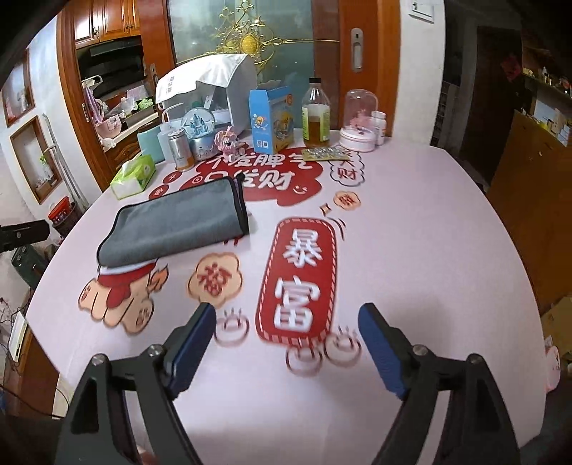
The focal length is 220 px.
### Who's closer to the camera, the red printed banner at pixel x=300, y=278 or the oil bottle at pixel x=315, y=114?
red printed banner

### depth of the pink domed box at pixel x=359, y=121
Answer in centimeters.
50.9

### For this photo, is the surface at x=287, y=149 or the surface at x=214, y=234 closer to the camera?
surface at x=214, y=234

### I want to know how far the surface at x=214, y=234 is from the pink domed box at pixel x=359, y=121. Answer in centimeters.
48.4

### What's the depth of the surface at x=357, y=157 in this frame in centimeters?
51.9

### How far would I have to move to get from the oil bottle at pixel x=315, y=114 to the red printed banner at pixel x=300, y=278 in a straight line in centimeters?
42.8

### How far is the surface at x=328, y=269 from where the picture was taken in centimeters?
29.7

### Compute the depth of the surface at x=217, y=194 in camera coordinates. Answer in centimeters.
41.3

